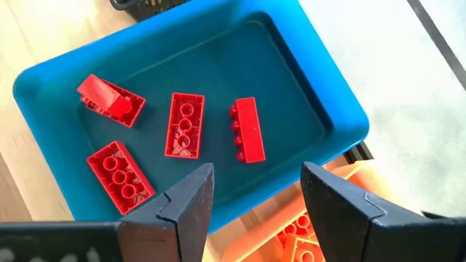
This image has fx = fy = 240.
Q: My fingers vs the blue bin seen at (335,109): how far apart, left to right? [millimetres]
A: right: 97 mm
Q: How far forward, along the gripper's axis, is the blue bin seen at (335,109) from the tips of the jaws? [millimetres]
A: approx. 156 mm
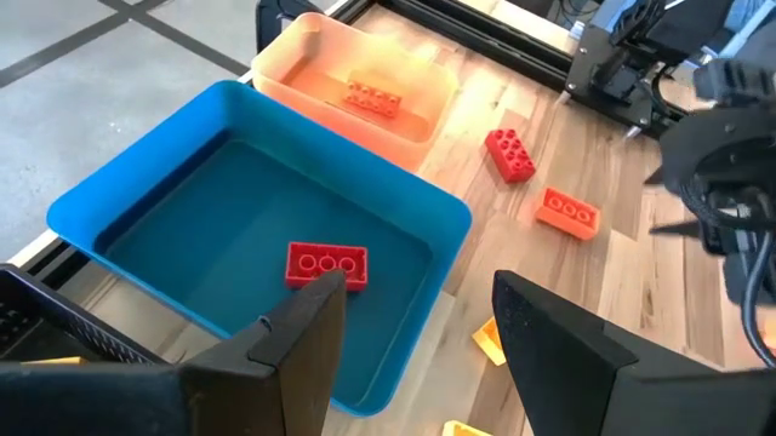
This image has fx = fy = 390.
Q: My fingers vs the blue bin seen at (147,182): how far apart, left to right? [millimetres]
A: left: 211 mm
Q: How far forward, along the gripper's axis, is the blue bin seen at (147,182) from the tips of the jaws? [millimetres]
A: approx. 216 mm
